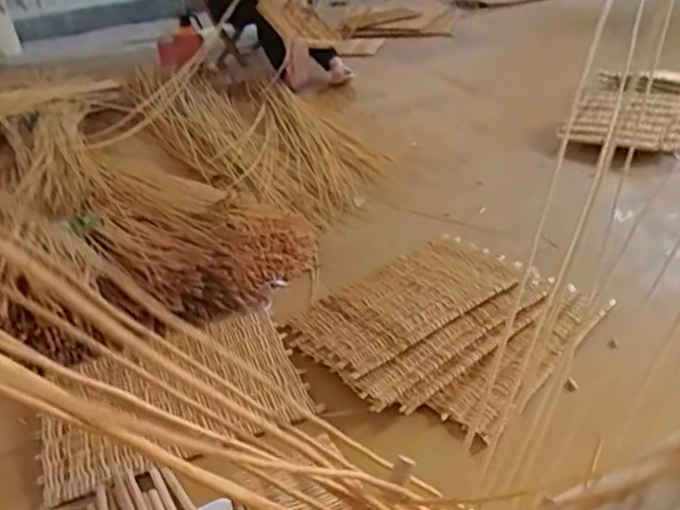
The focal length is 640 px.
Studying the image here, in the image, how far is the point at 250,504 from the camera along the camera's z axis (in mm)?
1067

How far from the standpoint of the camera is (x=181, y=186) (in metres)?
1.848

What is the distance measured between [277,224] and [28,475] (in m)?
0.765

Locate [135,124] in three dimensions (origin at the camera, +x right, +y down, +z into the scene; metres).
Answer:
(-0.748, -0.478, 2.347)

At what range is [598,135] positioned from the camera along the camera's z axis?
6.796 feet

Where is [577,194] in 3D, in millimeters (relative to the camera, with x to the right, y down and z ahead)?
(741, -188, 2001)

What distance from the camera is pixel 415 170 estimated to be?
205.7cm

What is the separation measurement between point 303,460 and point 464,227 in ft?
2.875

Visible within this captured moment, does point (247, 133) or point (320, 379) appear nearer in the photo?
point (320, 379)

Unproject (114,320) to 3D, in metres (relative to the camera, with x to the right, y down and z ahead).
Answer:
(-0.509, 0.148, 1.447)

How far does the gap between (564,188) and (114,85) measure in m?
1.888

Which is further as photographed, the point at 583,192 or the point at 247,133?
the point at 247,133

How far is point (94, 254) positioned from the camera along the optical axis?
1503 millimetres

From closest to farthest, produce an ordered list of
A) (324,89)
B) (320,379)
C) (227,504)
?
(227,504), (320,379), (324,89)

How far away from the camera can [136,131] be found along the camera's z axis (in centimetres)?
237.5

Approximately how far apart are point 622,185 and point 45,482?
1.728 m

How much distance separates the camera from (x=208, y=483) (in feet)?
3.815

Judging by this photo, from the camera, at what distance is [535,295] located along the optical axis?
1.427 meters

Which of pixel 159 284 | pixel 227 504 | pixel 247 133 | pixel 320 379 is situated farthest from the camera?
pixel 247 133

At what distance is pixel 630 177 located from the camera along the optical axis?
198.9cm

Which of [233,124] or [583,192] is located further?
[233,124]

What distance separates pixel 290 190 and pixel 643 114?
45.14 inches

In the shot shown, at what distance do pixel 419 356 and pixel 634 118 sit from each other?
125.1cm
